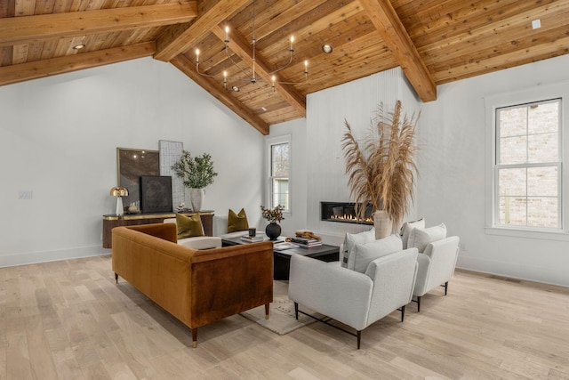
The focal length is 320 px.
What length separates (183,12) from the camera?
4602 mm

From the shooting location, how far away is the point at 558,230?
161 inches

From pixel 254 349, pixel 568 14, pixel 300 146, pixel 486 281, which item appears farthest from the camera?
pixel 300 146

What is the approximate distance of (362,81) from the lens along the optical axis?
17.7 ft

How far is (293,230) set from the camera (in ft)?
24.1

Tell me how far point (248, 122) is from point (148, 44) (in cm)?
268

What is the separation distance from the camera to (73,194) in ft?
17.8

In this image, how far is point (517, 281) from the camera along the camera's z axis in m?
4.21

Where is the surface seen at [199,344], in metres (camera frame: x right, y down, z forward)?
(-0.66, 1.20, 2.49)

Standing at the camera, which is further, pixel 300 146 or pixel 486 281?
pixel 300 146

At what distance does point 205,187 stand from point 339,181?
115 inches

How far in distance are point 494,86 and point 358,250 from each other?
12.2 ft

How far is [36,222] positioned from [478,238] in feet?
22.4

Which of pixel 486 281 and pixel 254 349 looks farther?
pixel 486 281

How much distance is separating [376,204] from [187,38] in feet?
13.2

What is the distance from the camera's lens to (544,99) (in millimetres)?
4188

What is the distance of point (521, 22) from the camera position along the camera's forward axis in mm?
3771

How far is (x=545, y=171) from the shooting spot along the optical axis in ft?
14.0

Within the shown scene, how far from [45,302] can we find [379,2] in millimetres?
4952

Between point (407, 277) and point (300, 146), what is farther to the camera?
point (300, 146)

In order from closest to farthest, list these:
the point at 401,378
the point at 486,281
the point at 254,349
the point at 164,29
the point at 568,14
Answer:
the point at 401,378 → the point at 254,349 → the point at 568,14 → the point at 486,281 → the point at 164,29

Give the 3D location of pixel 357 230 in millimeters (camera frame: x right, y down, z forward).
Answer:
(1246, 680, 5461)

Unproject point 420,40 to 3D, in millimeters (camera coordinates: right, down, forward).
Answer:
(1874, -2064, 4441)
